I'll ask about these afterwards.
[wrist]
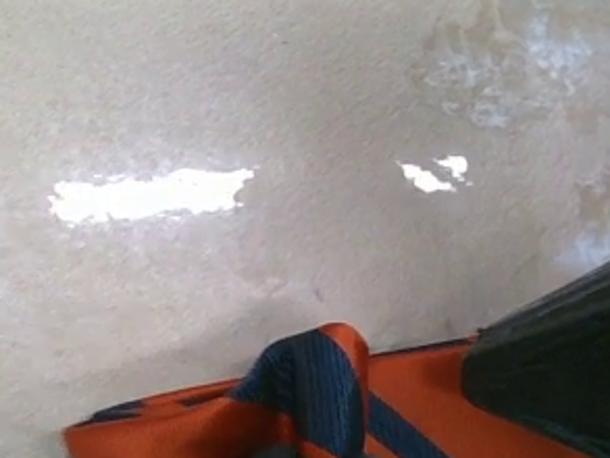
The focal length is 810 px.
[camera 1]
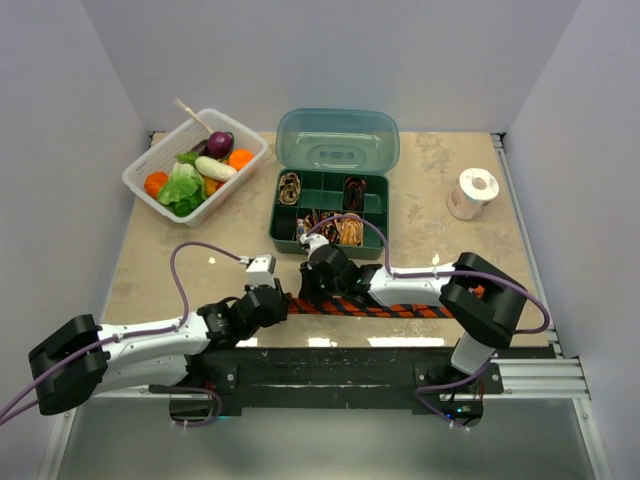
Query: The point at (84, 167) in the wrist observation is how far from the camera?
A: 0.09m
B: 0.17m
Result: B
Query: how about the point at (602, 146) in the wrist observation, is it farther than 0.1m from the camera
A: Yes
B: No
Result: A
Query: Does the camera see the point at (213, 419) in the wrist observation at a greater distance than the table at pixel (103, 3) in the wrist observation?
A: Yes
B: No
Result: B
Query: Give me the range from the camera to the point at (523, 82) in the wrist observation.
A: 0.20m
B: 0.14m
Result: A
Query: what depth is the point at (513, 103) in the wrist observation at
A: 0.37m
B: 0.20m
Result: B
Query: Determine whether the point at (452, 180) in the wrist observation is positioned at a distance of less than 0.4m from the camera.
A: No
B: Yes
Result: B
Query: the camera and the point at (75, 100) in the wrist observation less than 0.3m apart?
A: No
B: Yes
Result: B
